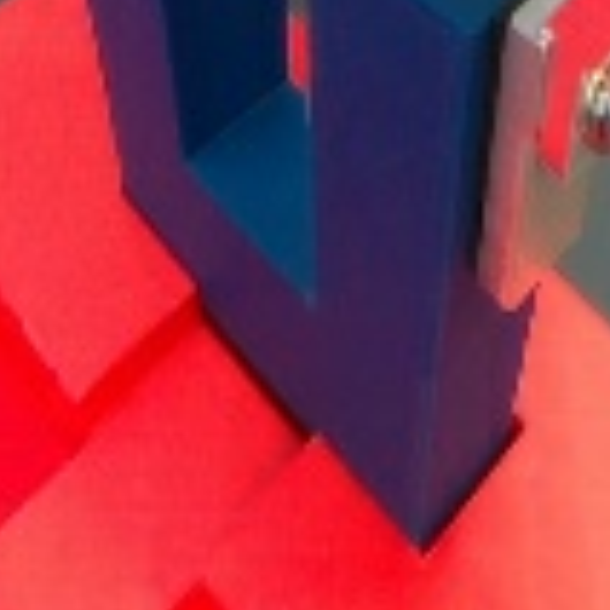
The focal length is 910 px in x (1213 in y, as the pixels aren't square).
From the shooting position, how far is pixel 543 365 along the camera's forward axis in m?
0.20

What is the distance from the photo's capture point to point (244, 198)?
190mm

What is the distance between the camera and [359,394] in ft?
0.57

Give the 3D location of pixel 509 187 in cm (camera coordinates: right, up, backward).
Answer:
(2.9, 1.2, -12.5)

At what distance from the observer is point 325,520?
0.19 meters

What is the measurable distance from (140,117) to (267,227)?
0.121ft

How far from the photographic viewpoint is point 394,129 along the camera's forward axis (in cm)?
13.0

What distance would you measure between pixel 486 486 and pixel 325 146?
7.3 centimetres

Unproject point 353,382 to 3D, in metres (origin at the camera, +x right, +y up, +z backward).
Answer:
(0.010, -0.011, -0.175)

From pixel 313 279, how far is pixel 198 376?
1.87 inches

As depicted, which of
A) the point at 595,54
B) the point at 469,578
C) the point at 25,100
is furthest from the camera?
the point at 25,100

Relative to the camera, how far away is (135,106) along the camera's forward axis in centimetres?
20.1

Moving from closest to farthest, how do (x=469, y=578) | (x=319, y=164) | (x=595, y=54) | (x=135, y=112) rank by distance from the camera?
(x=595, y=54) → (x=319, y=164) → (x=469, y=578) → (x=135, y=112)

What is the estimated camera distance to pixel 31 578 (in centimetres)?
19.3

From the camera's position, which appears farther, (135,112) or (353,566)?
(135,112)

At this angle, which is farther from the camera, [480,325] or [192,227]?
[192,227]

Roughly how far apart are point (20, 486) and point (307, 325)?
10.2 centimetres

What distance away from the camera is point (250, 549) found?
18.5 cm

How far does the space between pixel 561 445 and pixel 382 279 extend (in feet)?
0.22

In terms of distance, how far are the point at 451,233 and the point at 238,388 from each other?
9.3cm

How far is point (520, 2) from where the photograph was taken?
11.6 centimetres

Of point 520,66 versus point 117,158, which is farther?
point 117,158

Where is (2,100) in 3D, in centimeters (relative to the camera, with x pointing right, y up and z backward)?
(-7.8, 4.0, -24.2)
